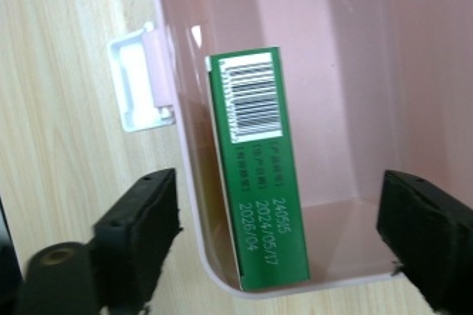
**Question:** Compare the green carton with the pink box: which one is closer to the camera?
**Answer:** The green carton

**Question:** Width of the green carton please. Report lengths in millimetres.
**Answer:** 28 millimeters

